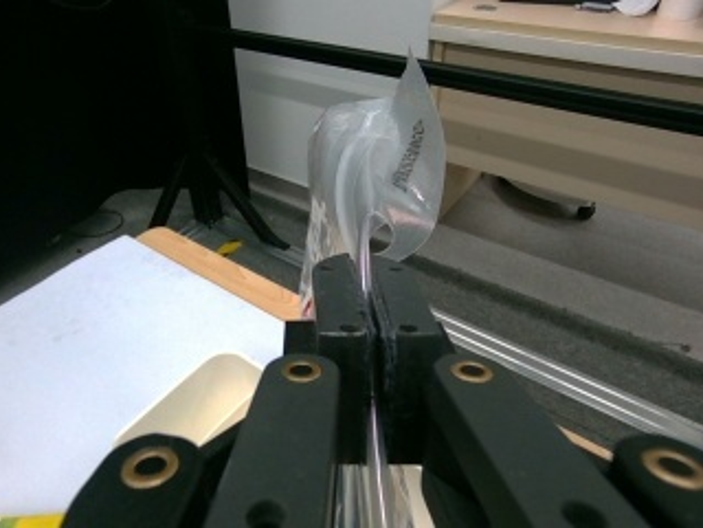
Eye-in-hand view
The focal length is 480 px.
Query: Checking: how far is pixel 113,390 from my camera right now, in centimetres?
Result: 49.3 cm.
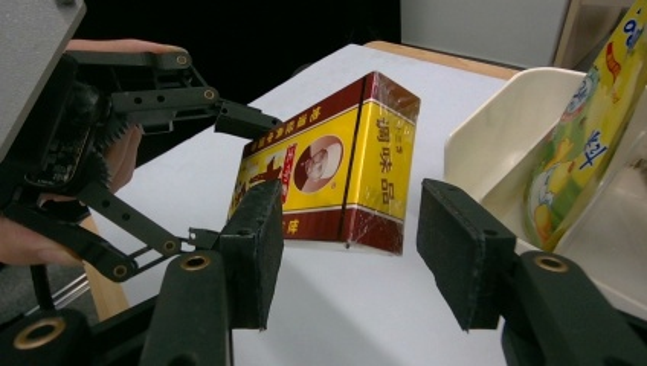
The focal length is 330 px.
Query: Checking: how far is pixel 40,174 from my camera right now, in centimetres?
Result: 13.5 cm.
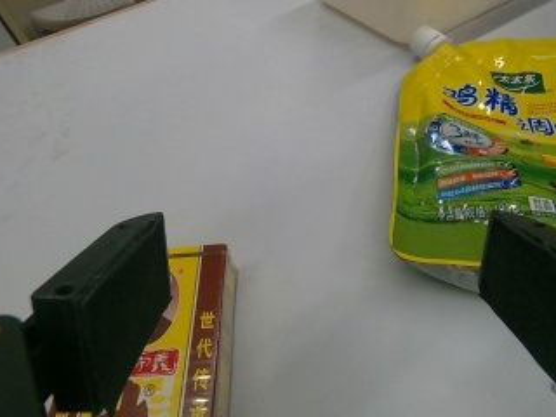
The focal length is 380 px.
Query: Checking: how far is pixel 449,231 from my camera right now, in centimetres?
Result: 15.7 cm.
